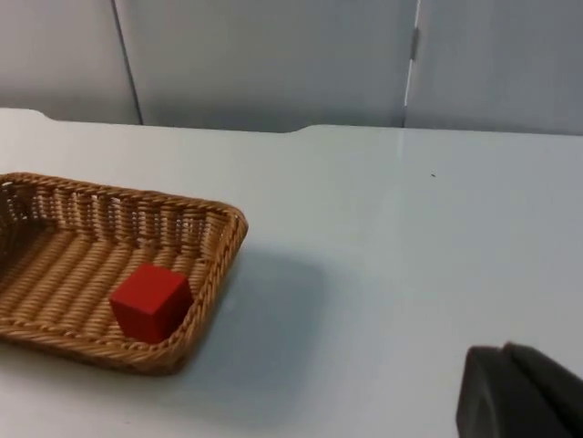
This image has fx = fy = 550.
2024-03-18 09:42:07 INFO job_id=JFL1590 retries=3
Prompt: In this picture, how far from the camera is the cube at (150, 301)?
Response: 473 mm

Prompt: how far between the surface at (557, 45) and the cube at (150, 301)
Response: 602 mm

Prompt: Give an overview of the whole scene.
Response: A brown woven basket sits on the left side of a white table, with a red cube inside it. Grey panels stand behind the table, and a dark object, probably part of the gripper, shows in the lower right corner.

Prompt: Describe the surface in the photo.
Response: It is a smooth, plain white tabletop.

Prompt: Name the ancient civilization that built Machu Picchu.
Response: Machu Picchu was built by the Inca civilization.

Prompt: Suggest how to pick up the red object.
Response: Grip it gently by opposite sides.

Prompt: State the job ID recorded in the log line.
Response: The job ID is JFL1590.

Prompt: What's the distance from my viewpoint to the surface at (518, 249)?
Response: 611 mm

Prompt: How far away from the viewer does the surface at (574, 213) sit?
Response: 658 mm

